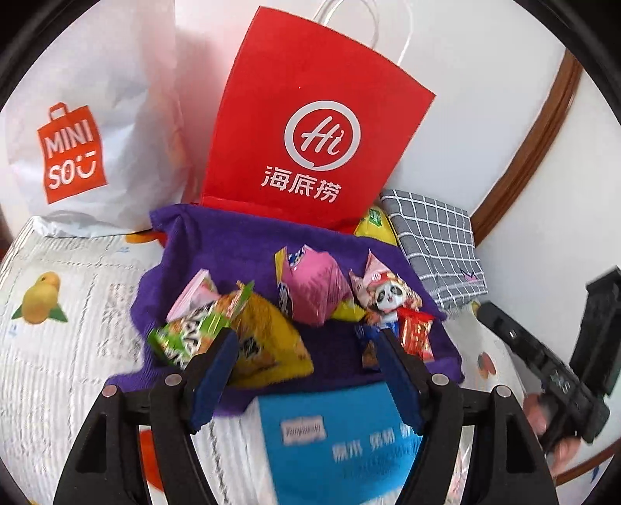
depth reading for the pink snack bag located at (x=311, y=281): 20 cm
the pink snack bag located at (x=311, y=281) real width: 7 cm
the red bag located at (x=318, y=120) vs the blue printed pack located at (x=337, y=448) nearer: The blue printed pack
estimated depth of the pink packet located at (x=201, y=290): 17 cm
